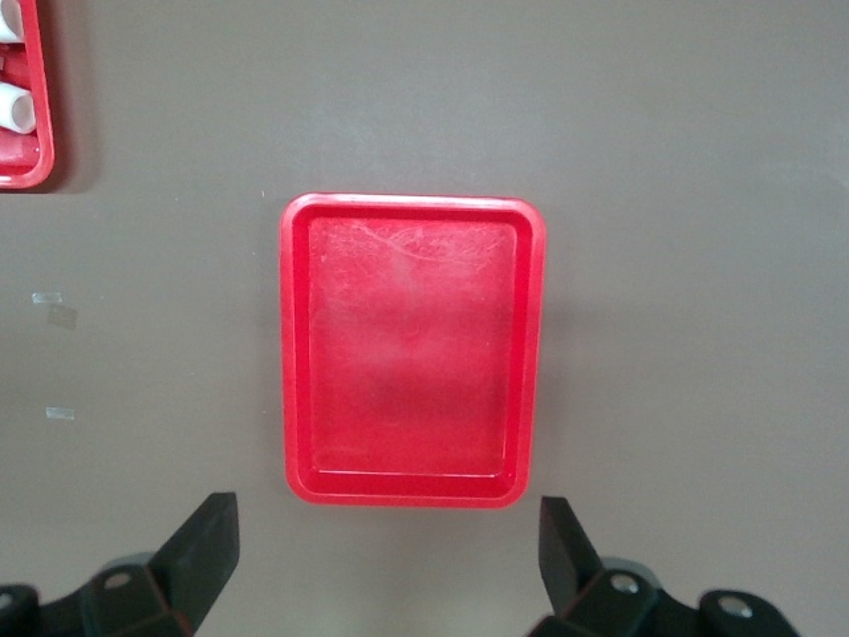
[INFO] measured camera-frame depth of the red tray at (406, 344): 55.6 cm
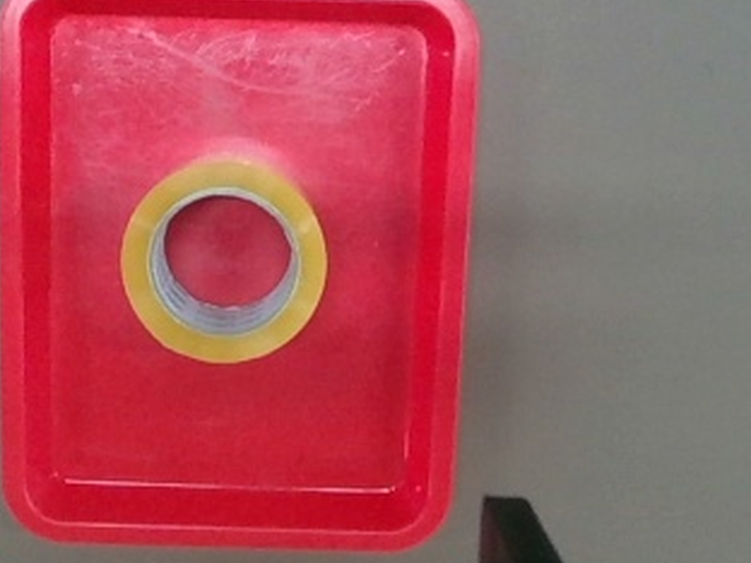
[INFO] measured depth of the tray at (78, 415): 56.8 cm
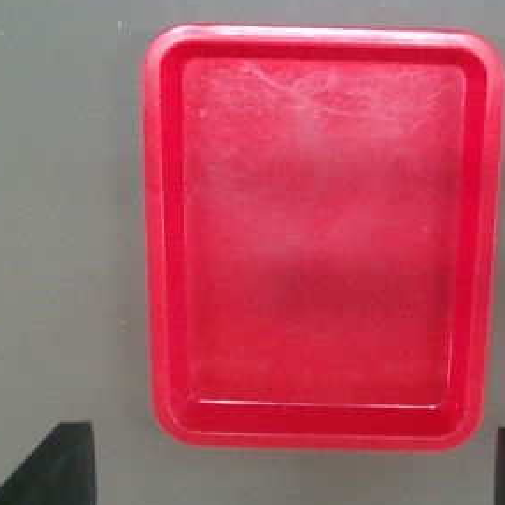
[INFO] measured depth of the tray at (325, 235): 54.6 cm
